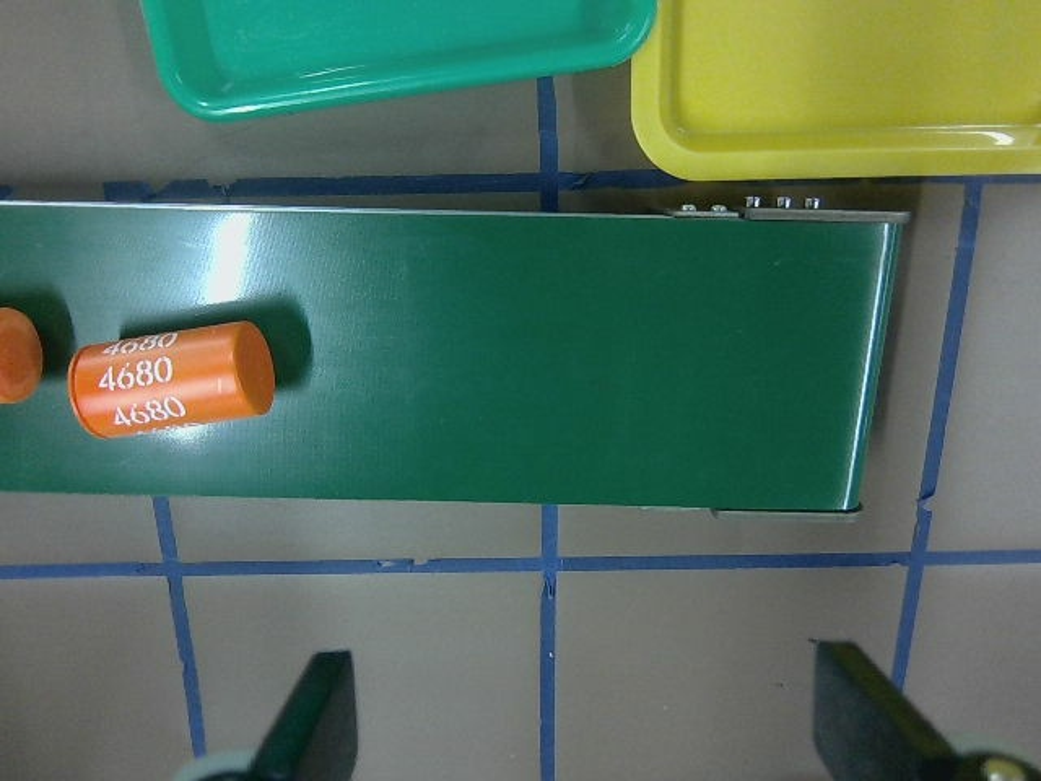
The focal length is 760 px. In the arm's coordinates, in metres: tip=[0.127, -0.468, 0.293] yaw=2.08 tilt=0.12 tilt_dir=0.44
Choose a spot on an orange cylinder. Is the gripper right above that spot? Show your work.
Orange cylinder: at (197, 375)
Spot straight below the gripper: (551, 402)
Offset right in the image ≈ -0.165 m
Offset up in the image ≈ 0.022 m
Image right, in the arm's axes = (cos(yaw), sin(yaw)) = (cos(2.08), sin(2.08)) = (-0.487, 0.873)
Image up, in the arm's axes = (-sin(yaw), cos(yaw)) = (-0.873, -0.487)
Move = offset right × image right + offset up × image up = -0.165 × (-0.487, 0.873) + 0.022 × (-0.873, -0.487) = (0.061, -0.155) m
New position = tip + move = (0.127, -0.468) + (0.061, -0.155) = (0.188, -0.623) m
Distance to move = √(0.061² + (-0.155)²) = 0.167 m
Lined up (within 0.02 m)? 0.167 ≥ 0.02, so no
